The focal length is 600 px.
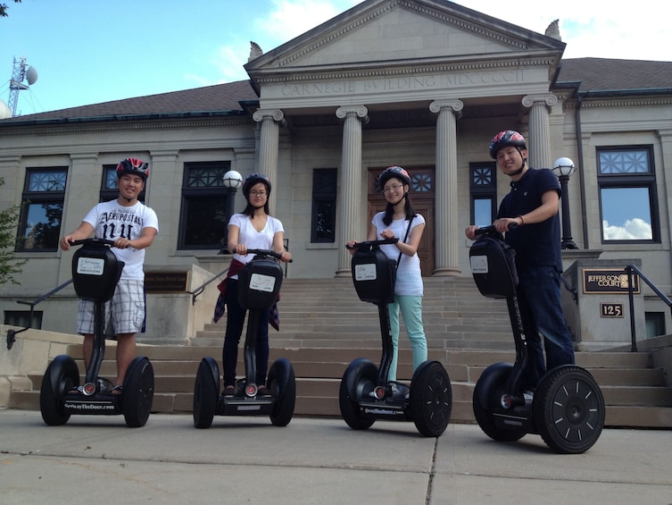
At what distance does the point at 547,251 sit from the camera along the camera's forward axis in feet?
13.1

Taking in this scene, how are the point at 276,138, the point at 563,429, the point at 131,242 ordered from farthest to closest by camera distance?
the point at 276,138 > the point at 131,242 > the point at 563,429

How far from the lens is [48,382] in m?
4.62

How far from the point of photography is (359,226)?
18.0 metres

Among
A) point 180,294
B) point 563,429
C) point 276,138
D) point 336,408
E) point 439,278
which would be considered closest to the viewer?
point 563,429

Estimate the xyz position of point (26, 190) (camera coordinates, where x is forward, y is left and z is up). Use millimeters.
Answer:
(22828, 11815, 2349)

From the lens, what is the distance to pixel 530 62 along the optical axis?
17.4 metres

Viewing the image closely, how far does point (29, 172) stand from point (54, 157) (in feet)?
4.10

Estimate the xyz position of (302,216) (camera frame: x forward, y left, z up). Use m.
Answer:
(20.58, 1.17, 1.23)

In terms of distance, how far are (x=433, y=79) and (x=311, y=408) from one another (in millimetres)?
14156

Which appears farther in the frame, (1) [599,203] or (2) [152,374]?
(1) [599,203]

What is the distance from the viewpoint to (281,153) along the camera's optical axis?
2105 centimetres

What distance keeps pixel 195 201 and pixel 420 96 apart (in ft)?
29.3

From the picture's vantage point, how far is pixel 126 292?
4859 millimetres

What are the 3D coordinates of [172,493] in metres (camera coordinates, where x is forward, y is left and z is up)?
(2.51, 0.69, -1.01)

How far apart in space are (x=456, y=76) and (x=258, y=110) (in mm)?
6235

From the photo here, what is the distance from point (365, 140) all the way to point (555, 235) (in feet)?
55.6

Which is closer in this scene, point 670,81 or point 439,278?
point 439,278

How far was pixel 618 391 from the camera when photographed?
6.28m

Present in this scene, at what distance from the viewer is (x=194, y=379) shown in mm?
6691

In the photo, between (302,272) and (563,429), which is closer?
(563,429)

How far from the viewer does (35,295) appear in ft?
68.9

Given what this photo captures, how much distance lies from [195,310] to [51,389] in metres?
6.87
